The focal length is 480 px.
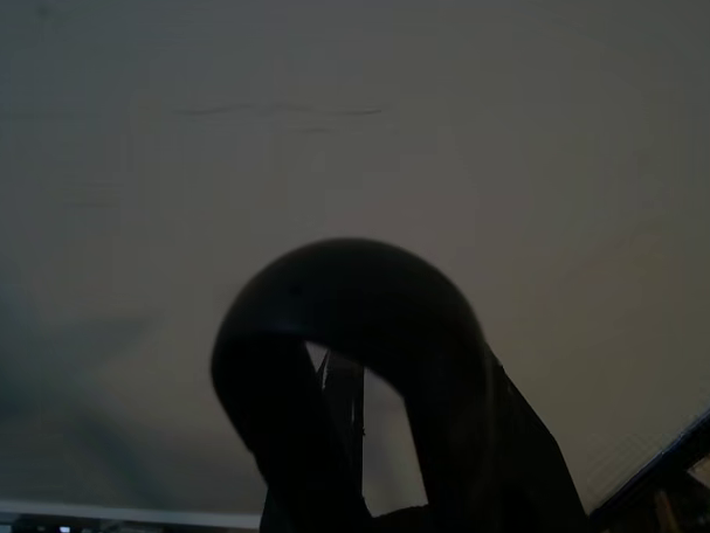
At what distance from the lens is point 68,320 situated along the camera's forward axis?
12.09 inches

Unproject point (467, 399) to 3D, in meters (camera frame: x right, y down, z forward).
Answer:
(0.016, 0.018, 0.066)

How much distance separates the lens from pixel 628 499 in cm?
45.0

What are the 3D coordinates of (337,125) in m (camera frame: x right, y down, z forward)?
(-0.008, -0.061, 0.206)

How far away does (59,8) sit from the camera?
183 millimetres

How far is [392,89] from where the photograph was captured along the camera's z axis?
0.633 feet

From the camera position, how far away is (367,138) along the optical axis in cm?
20.8

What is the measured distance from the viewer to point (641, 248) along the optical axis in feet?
0.781

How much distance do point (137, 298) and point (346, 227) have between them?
0.465 ft

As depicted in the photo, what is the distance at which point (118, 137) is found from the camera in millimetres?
219

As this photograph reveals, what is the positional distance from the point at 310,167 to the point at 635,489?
429 mm

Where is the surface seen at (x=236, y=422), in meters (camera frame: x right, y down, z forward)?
(-0.017, 0.023, 0.070)

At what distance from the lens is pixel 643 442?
36.8 centimetres

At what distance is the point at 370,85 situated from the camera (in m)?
0.193
